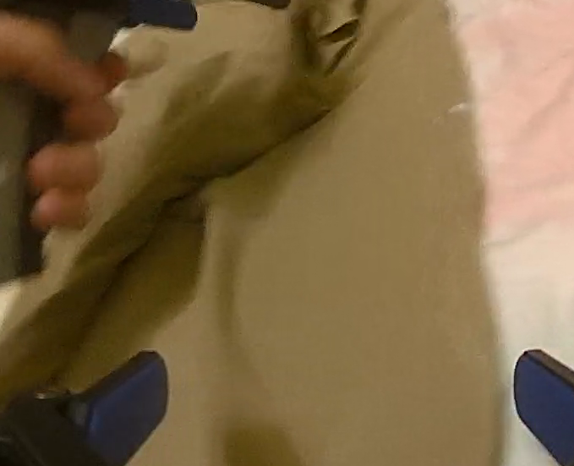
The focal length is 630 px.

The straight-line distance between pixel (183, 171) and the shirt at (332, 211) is 8.4 cm.
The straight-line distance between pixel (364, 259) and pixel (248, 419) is 7.0 cm.
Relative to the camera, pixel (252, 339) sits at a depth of 22.1 cm.
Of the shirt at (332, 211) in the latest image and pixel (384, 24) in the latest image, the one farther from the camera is pixel (384, 24) in the latest image.
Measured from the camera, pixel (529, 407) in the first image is 11.9 cm away.
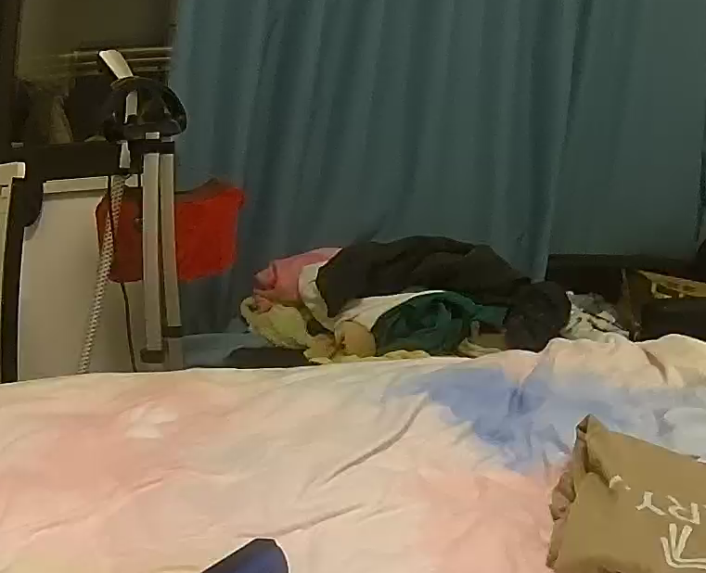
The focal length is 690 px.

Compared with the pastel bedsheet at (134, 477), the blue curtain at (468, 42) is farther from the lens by 126.8 cm.
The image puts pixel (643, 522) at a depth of 55.8 cm.
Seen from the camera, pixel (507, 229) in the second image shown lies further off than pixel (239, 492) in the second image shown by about 143.3 cm.
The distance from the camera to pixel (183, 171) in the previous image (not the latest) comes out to 29.6 cm.
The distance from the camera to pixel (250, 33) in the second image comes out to 183.5 cm.
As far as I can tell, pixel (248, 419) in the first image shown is 19.4 cm from the camera.
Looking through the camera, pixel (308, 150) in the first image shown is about 29.4 cm away.
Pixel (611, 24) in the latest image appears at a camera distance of 207.3 cm.
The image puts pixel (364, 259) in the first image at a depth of 22.3 cm.
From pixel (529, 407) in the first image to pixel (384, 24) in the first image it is 27.3 cm.
